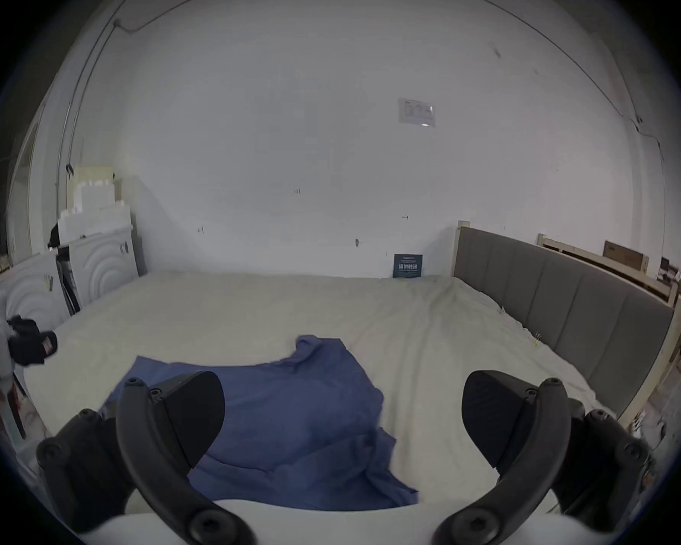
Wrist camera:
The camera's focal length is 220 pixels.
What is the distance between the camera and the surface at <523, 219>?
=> 113.8 cm
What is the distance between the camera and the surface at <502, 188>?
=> 108.7 cm
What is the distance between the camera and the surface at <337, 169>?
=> 109.2 cm
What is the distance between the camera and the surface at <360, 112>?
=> 98.8 cm
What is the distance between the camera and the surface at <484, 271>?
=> 84.3 cm
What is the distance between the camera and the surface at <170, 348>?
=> 48.6 cm
